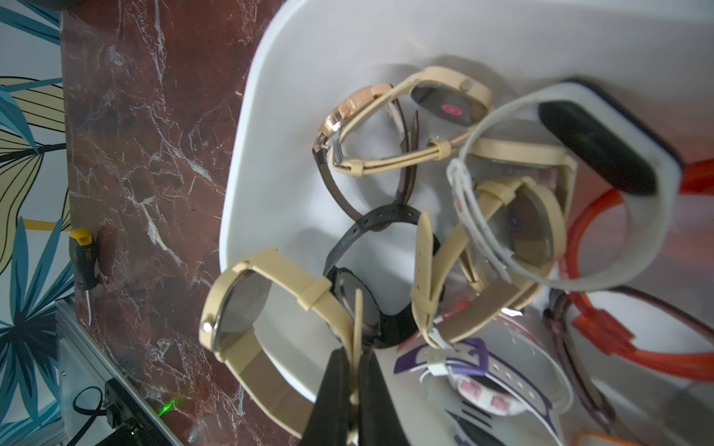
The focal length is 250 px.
(1) How much greater is the camera distance to the spot at pixel (x=97, y=339) than to the spot at pixel (x=611, y=211)? Measure in mm. Answer in a sentence.
Solution: Depth difference is 298 millimeters.
(2) Of the two, the spot at pixel (x=415, y=377) and the spot at pixel (x=100, y=330), which is closest to the camera? Tell me briefly.
Solution: Going with the spot at pixel (x=415, y=377).
(3) Compute the depth of the spot at pixel (x=522, y=293) in camera coordinates. Measure in mm. Tell me briefly.
Solution: Depth: 109 millimeters.
(4) Estimate the camera's range to the spot at pixel (x=528, y=258). Measure in mm. Tell me briefly.
Solution: Estimated at 110 millimeters.
(5) Now find how far the spot at pixel (x=611, y=211) is from the spot at pixel (x=528, y=258). Measure in mm. Tell me briefly.
Solution: 41 millimeters or so.
